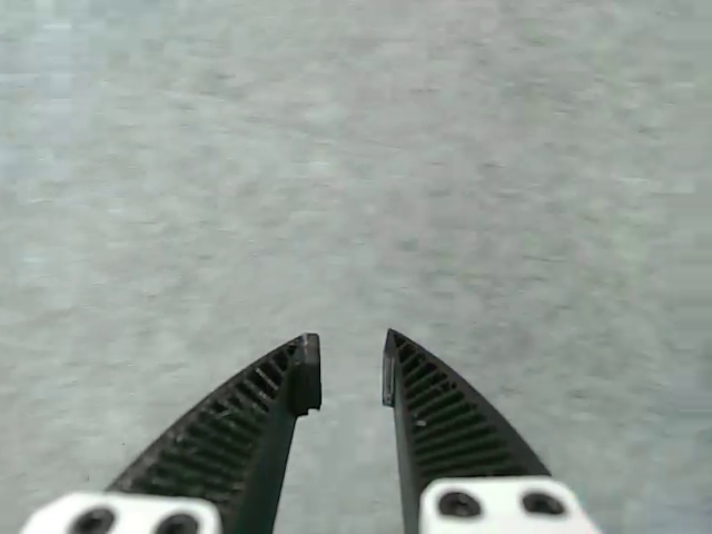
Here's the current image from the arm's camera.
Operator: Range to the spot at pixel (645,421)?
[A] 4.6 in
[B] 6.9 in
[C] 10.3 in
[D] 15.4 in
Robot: C
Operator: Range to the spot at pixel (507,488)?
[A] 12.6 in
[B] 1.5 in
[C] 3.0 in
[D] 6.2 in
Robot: C
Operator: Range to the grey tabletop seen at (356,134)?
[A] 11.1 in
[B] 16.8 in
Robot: A
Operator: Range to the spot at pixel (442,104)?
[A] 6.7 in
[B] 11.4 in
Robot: B
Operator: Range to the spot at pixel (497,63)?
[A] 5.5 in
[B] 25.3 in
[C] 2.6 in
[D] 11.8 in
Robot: D
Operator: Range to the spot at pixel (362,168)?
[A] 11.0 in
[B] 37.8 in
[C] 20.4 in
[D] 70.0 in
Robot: A
